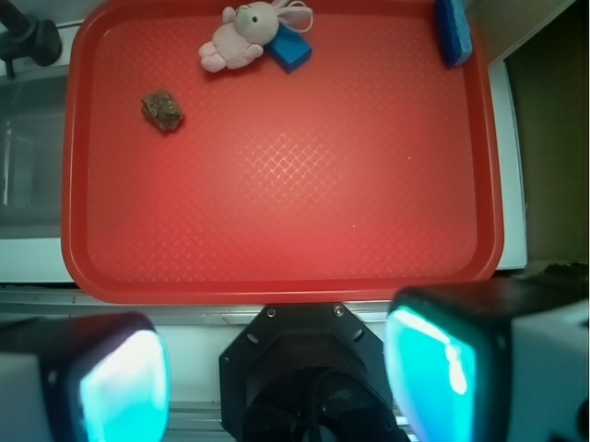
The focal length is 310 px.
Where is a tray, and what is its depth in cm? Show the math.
Position in the image: (277, 239)
Endpoints: (64, 152), (496, 152)
Span in pixels = 496 - 64 = 432 px
True span ~ 41.5 cm
Distance from the camera = focal length * true span / span in pixels = 310 * 41.5 / 432 = 29.8 cm
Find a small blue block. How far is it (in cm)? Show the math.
Position in the image: (291, 48)
Endpoints: (276, 59), (300, 35)
Span in pixels = sqrt((300 - 276)**2 + (59 - 35)**2) = 34 px
True span ~ 3.3 cm
Distance from the camera = focal length * true span / span in pixels = 310 * 3.3 / 34 = 30.1 cm
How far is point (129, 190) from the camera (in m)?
0.280
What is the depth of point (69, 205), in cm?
26.6
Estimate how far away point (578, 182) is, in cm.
25.0
